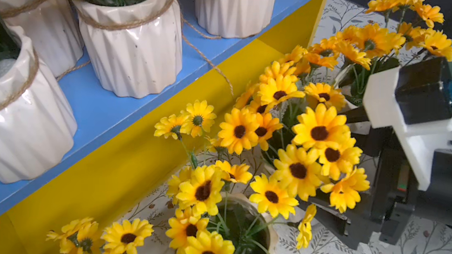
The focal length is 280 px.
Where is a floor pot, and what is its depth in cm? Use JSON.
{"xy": [133, 36], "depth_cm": 22.0}
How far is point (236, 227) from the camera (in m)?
0.268
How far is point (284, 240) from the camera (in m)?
0.335
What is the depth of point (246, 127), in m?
0.201
